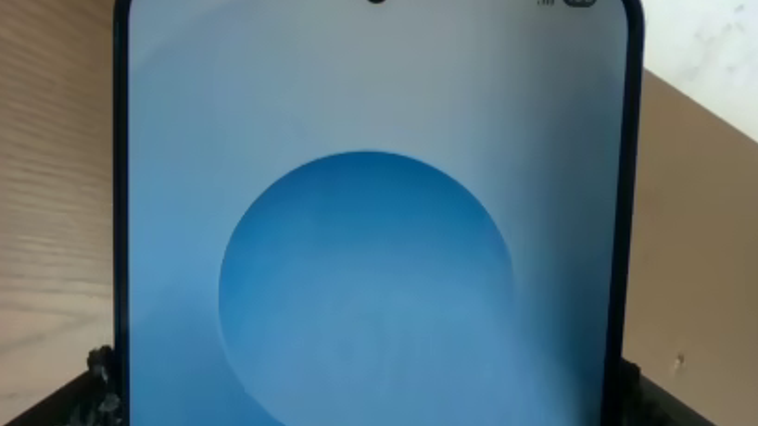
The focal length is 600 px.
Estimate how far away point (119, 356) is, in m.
0.09
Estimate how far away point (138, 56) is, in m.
0.09
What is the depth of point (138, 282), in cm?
8.9
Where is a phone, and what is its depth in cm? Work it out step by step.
Position in the image: (377, 121)
Opposite edges: (115, 238), (629, 238)
Span in the image = 629 − 115 = 514 px
Physical span ≈ 7.7 cm
Distance from the camera = focal length × physical span / span in the image = 600 × 7.7 / 514 = 9.0 cm
